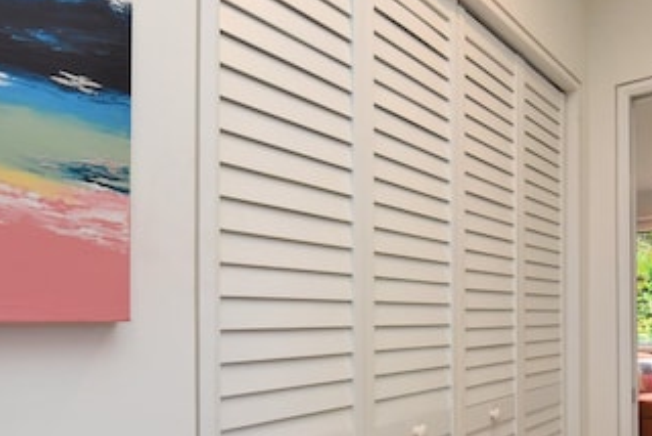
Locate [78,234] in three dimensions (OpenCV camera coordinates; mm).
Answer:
(-311, 27, 775)

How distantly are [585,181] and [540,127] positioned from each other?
345 mm

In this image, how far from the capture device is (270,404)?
40.4 inches

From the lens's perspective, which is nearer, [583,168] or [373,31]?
[373,31]

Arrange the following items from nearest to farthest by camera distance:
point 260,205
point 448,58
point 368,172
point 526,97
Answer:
point 260,205
point 368,172
point 448,58
point 526,97

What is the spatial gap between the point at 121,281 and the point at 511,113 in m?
1.46

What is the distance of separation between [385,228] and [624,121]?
1.40m

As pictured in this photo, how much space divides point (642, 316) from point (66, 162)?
6574 millimetres

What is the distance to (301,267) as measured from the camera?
112 cm

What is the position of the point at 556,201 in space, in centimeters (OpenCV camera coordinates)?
(90, -6, 208)

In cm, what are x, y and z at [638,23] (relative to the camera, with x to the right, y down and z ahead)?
(125, -76, 218)

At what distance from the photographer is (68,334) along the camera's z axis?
78cm

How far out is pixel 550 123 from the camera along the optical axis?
6.90 feet

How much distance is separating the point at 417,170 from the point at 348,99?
0.94ft

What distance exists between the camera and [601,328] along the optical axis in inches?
80.5

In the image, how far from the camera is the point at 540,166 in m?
2.00

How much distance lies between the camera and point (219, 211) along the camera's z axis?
1.00 meters

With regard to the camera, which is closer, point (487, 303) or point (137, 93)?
point (137, 93)

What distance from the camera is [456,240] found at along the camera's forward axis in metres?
1.53

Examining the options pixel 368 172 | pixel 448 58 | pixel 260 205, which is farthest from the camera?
pixel 448 58

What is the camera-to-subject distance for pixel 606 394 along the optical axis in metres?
2.00

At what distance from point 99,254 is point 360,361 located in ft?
2.01

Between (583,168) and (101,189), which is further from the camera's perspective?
(583,168)
